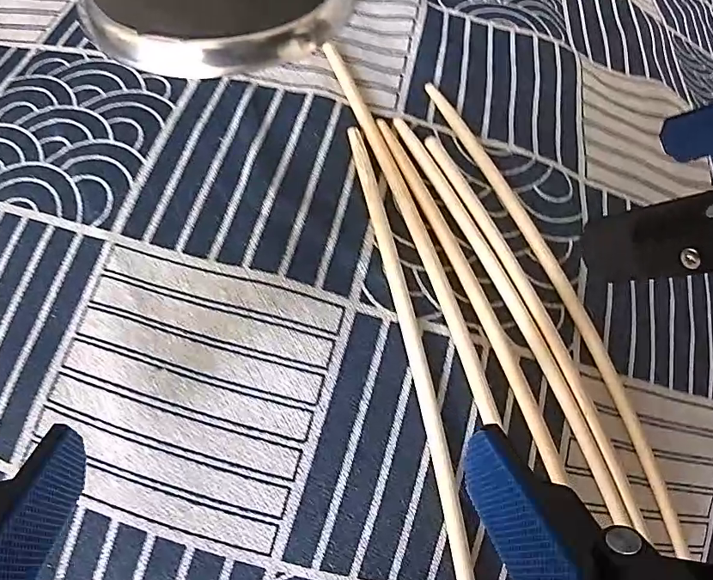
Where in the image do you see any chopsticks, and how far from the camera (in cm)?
(x=471, y=278), 16.1 centimeters
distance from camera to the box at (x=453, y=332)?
I can't tell, because I don't see any box.
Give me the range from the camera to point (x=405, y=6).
Point (x=405, y=6) sits about 20.9 centimeters away.
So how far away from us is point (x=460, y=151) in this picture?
The depth is 18.4 centimeters.
